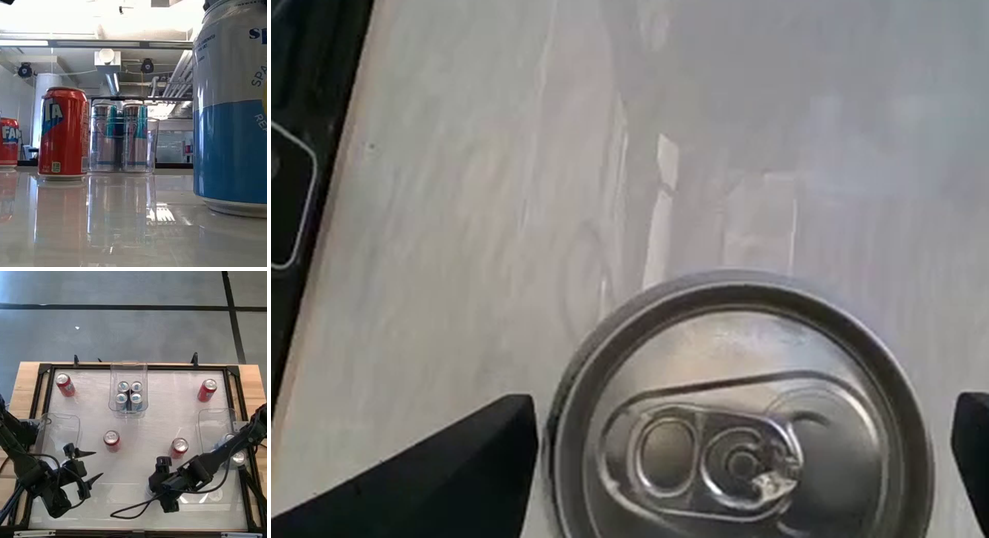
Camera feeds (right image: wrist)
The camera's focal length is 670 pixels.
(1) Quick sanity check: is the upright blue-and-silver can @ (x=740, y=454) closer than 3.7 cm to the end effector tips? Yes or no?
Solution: yes
